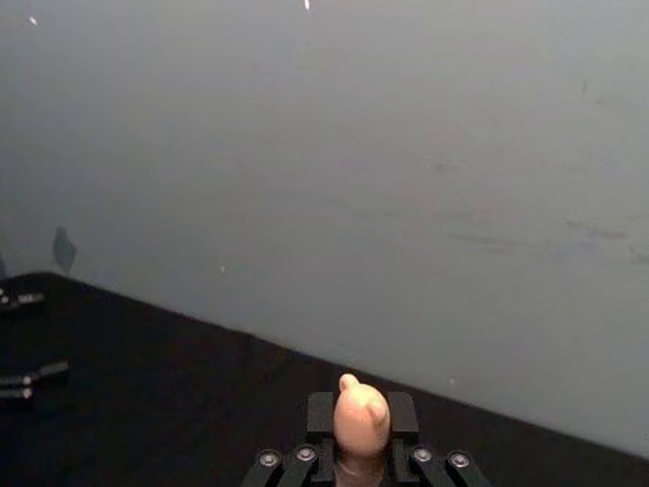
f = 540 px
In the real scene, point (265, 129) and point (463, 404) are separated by 32.7 cm, point to point.
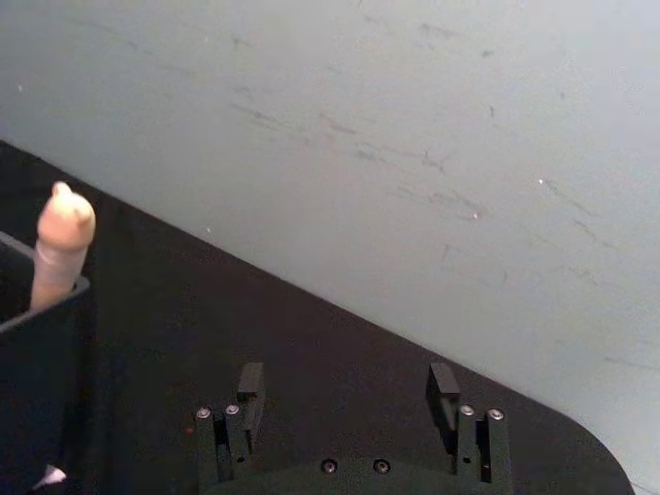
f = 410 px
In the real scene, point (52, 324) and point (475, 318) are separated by 36.8 cm, point to point.
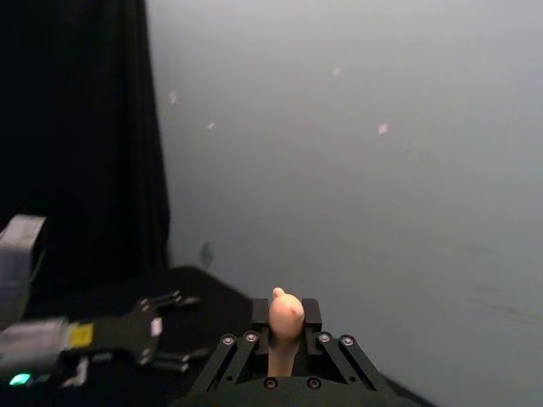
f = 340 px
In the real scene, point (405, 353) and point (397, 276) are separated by 11.1 cm, point to point.
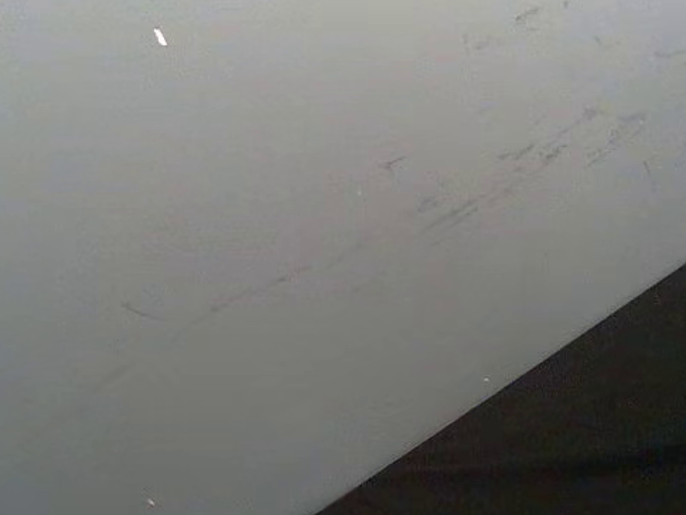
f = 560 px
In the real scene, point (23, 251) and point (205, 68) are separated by 16.8 cm, point to point.
